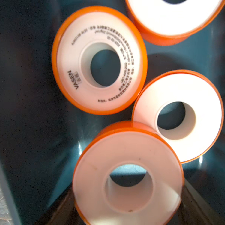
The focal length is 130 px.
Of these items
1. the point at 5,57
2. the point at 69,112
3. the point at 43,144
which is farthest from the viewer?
the point at 69,112

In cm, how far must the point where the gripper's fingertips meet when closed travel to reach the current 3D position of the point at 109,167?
2.8

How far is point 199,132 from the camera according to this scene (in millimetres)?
91

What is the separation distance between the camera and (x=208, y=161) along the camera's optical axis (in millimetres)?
114

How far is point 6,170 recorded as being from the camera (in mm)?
81

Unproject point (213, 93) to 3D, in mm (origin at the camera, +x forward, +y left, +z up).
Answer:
(83, -74, 13)

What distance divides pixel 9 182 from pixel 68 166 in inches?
2.17

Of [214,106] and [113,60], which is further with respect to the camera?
[113,60]

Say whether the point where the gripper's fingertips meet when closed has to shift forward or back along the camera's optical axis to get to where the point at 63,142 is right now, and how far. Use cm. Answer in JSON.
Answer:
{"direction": "forward", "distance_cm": 3.5}

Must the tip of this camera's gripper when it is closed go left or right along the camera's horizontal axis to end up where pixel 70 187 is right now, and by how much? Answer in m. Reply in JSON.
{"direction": "left", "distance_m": 0.039}

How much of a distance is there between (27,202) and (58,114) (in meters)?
0.063

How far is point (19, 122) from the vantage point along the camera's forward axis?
0.293 feet

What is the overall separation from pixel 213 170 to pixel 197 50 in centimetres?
10.4

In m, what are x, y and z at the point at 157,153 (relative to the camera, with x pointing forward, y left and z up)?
(0.074, -0.028, -0.023)

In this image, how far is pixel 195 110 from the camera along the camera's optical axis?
0.289 feet

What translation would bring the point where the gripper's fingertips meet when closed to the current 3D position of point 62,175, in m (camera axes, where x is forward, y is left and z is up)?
(0.031, 0.059, -0.006)

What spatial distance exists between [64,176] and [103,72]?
100mm

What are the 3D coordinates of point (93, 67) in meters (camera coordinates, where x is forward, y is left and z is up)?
(0.119, 0.016, 0.039)

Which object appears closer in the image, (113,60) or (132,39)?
(132,39)

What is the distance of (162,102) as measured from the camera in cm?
9.1

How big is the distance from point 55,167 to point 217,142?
14.5 centimetres

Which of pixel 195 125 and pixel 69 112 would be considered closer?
pixel 195 125

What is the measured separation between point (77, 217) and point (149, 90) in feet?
0.312

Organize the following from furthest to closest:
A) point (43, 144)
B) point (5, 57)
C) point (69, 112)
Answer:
point (69, 112), point (43, 144), point (5, 57)

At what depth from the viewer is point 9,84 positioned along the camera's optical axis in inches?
3.29

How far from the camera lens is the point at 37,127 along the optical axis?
4.03 inches

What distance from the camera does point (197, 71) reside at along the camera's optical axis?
10.4 cm
